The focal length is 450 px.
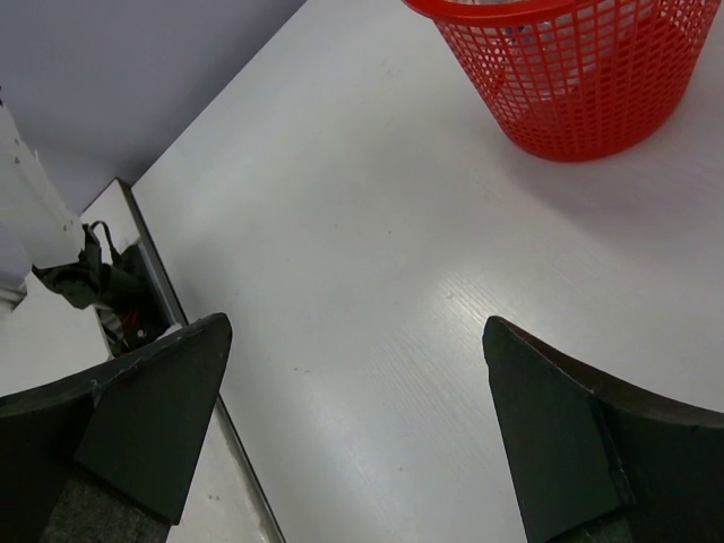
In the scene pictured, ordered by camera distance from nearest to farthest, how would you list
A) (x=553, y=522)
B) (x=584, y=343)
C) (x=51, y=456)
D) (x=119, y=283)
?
(x=51, y=456) < (x=553, y=522) < (x=584, y=343) < (x=119, y=283)

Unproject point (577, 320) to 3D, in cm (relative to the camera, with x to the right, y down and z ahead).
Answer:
(17.6, 4.5, 37.8)

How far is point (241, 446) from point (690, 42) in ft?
1.81

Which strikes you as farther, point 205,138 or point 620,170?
point 205,138

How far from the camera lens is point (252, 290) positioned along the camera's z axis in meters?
0.57

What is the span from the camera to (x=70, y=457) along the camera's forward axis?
0.07 meters

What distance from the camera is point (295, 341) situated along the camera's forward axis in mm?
507

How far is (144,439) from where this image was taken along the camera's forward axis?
0.10 m

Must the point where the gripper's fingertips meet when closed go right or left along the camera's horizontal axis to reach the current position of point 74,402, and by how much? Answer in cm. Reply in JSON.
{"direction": "left", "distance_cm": 4.6}

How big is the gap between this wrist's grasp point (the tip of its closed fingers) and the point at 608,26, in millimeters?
257

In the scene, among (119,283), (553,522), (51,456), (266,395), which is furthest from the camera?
(119,283)

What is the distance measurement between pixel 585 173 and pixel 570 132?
0.06 m

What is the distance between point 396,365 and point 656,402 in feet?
1.21

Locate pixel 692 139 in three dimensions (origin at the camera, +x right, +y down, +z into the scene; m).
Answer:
(0.285, -0.114, 0.390)

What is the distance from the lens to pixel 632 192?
1.302ft

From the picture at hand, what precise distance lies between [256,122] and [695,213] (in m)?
0.60

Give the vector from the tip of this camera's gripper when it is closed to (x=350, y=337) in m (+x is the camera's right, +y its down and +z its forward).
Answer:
(-0.018, 0.055, 0.327)

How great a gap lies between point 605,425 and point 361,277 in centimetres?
43.1

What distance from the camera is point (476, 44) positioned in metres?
0.31

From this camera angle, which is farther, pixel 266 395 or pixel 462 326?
pixel 266 395

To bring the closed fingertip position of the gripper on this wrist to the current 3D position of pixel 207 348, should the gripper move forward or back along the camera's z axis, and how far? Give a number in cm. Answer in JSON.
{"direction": "back", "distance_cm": 1.8}

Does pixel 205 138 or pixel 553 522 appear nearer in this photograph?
pixel 553 522

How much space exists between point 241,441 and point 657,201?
479mm

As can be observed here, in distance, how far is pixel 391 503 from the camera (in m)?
0.39

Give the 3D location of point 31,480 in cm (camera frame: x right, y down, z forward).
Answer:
(-5.0, 3.1, 6.5)

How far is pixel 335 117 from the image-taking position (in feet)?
2.05

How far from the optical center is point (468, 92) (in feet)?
1.74
